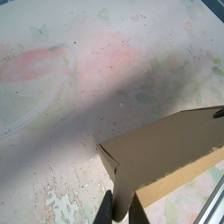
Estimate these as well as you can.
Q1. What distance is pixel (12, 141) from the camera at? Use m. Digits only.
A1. 0.278

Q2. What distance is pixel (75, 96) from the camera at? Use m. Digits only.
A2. 0.326

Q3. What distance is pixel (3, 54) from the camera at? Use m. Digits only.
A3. 0.339

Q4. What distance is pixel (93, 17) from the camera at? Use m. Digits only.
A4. 0.415

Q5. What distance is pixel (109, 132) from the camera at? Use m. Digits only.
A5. 0.306

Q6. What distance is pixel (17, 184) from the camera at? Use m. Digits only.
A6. 0.253

